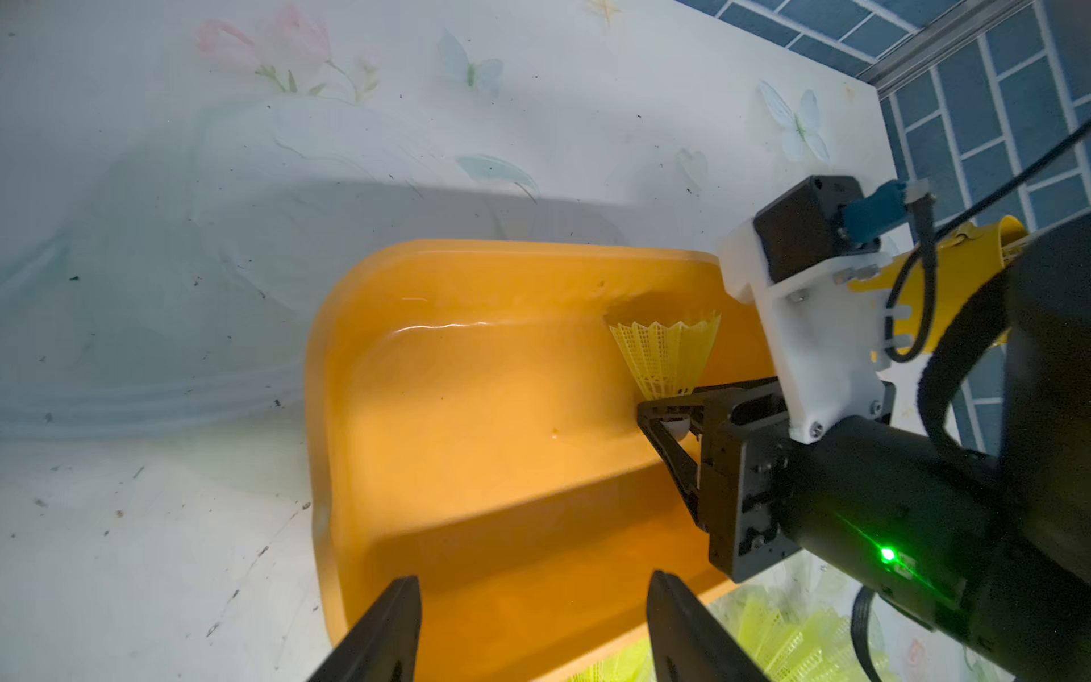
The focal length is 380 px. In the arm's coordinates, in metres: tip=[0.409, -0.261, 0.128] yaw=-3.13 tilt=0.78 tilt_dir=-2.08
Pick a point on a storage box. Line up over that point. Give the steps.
Storage box: pixel (473, 425)
Going straight down, the gripper lands at: (435, 511)
Gap right in the picture ~ 0.017 m
Gap up in the picture ~ 0.040 m
Picture right, in the arm's axes = (cos(yaw), sin(yaw)) = (cos(-3.13), sin(-3.13)) = (-1.000, -0.012)
Picture up, in the arm's axes = (-sin(yaw), cos(yaw)) = (0.012, -1.000)
Move = gap right * picture right + gap up * picture up = 0.017 * (-1.000, -0.012) + 0.040 * (0.012, -1.000) = (-0.017, -0.040) m
Goal = tip + move = (0.409, -0.261) + (-0.017, -0.040) = (0.392, -0.301) m
Length of the move = sqrt((-0.017)**2 + (-0.040)**2) = 0.043 m
Lined up before moving (within 0.02 m)? 0.043 >= 0.02, so no
